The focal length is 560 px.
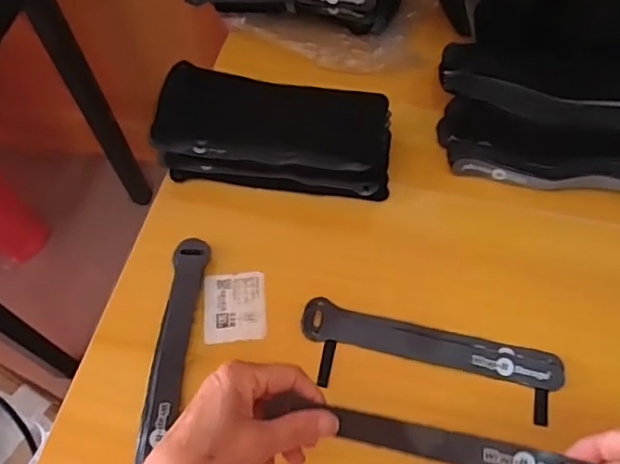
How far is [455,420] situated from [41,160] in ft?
3.059

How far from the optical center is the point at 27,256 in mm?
1062

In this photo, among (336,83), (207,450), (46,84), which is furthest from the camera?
(46,84)

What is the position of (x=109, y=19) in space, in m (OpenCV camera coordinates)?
(-0.282, -0.299, 0.797)

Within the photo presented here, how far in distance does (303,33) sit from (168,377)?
1.213ft

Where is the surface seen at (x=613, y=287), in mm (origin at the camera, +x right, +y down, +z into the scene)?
(269, 49, 490)

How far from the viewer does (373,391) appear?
42.4 cm

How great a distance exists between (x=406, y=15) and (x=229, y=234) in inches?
12.32

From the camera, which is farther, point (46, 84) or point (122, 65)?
point (46, 84)

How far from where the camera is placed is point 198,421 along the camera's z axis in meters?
0.308

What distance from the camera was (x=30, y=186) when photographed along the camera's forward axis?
3.452 ft

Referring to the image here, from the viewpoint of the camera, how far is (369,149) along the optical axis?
49.4cm

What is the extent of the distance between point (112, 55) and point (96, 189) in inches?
15.80

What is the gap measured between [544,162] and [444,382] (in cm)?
22.1

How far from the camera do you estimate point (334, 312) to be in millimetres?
444

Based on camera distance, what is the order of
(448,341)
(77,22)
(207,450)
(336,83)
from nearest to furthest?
1. (207,450)
2. (448,341)
3. (336,83)
4. (77,22)

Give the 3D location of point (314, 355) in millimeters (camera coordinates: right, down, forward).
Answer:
(3, 95, 430)

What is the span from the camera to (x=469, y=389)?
419mm

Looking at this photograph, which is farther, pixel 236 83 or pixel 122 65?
pixel 122 65

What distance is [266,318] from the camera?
44.5 cm

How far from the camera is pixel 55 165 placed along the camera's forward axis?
1087 mm

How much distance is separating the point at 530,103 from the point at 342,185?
0.177m

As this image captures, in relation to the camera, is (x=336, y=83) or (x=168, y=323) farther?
(x=336, y=83)
